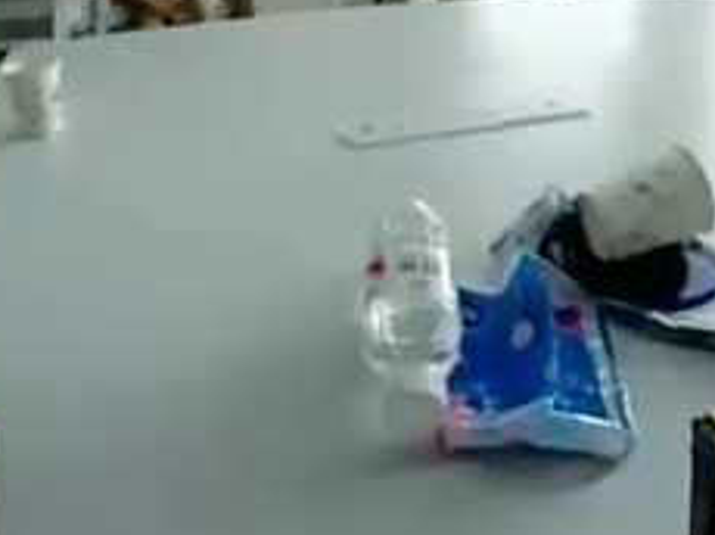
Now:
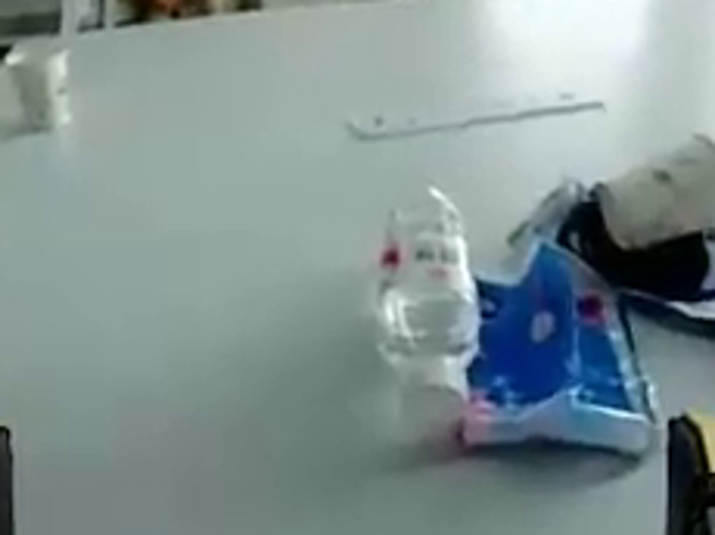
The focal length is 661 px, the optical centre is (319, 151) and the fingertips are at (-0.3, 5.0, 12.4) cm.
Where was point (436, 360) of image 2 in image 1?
[418, 368]
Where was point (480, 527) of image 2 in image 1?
[462, 529]
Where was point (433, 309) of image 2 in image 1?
[417, 317]
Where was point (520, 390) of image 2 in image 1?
[499, 396]
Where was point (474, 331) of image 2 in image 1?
[455, 339]
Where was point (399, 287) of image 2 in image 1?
[384, 296]
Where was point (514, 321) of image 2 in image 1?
[495, 330]
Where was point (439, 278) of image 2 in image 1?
[422, 288]
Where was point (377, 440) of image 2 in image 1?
[361, 443]
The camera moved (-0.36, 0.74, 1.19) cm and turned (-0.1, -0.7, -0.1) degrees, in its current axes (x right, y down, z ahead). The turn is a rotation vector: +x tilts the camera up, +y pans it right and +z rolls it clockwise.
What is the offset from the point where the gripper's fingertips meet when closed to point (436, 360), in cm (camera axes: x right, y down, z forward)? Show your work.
In image 1: (418, 368)
Lens distortion: too large to triangulate
Depth by eye ≈ 33.5 cm
Right of the camera ≈ 6.2 cm
Down from the camera ≈ 11.1 cm
From the fingertips = (right, down, depth) − fingertips = (6.2, 11.1, 33.5) − (-0.3, 5.0, 12.4) = (6.5, 6.1, 21.1) cm
If I closed now, would that point be between the fingertips? no
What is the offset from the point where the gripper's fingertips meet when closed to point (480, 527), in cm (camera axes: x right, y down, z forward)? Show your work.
In image 1: (462, 529)
Lens distortion: too large to triangulate
Depth by eye ≈ 25.3 cm
Right of the camera ≈ 7.1 cm
Down from the camera ≈ 16.6 cm
From the fingertips = (right, down, depth) − fingertips = (7.1, 16.6, 25.3) − (-0.3, 5.0, 12.4) = (7.4, 11.6, 12.9) cm
If I closed now, would that point be between the fingertips? no
